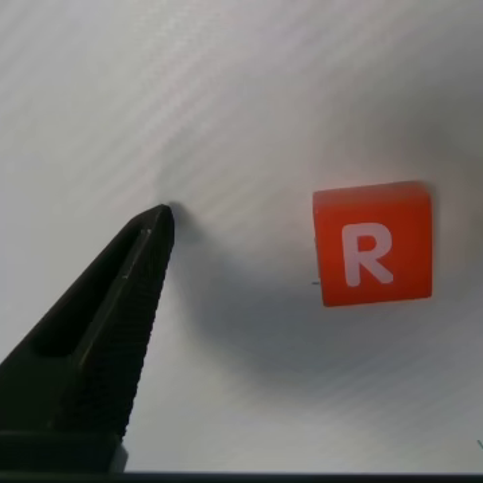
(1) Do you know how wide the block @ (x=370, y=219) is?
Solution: 1.1 in
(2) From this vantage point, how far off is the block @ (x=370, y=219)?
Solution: 4.2 in
